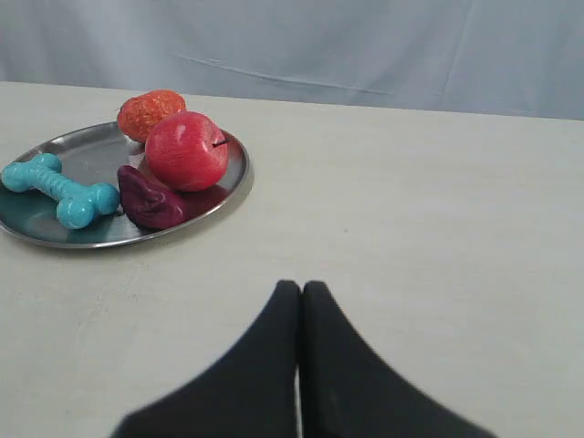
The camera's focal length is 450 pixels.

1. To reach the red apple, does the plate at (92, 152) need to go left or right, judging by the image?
right
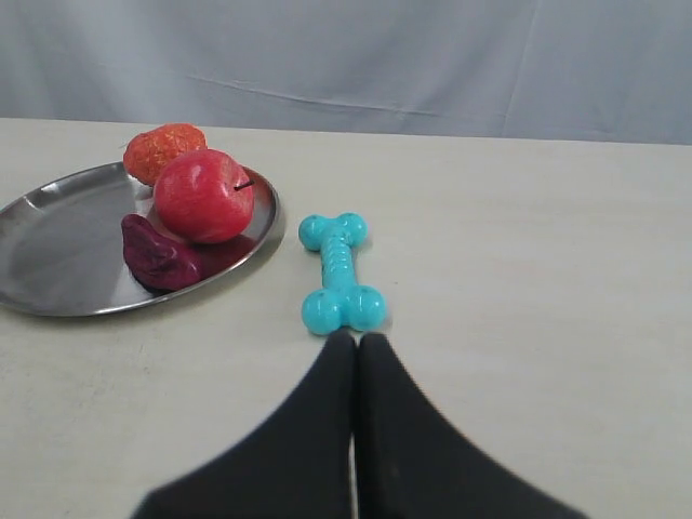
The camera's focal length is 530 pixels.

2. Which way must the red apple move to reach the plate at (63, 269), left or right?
left
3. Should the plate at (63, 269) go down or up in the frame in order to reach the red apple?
up
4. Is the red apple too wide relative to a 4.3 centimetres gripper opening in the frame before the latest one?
yes
